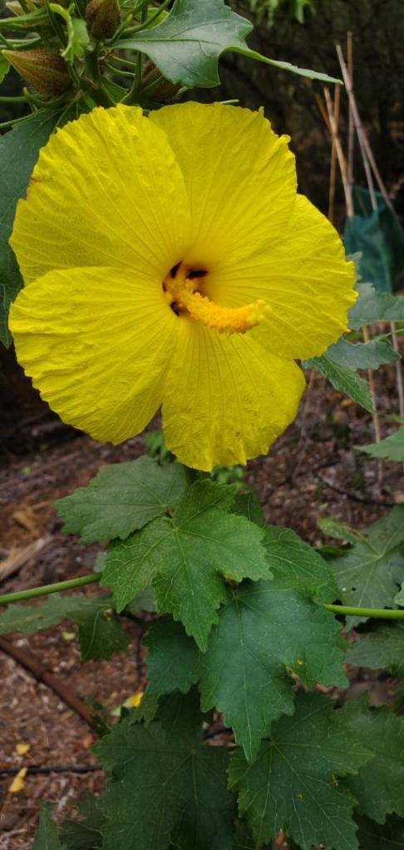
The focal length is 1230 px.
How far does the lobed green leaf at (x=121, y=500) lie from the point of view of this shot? 59.8 cm
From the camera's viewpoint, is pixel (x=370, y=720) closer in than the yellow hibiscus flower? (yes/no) no
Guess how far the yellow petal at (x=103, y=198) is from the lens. 48.0 cm
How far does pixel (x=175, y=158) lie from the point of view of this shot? 48.7 cm
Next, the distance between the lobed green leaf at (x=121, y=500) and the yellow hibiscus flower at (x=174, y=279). 12.9 cm
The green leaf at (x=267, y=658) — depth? 53.9 cm
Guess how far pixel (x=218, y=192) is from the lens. 49.5 cm
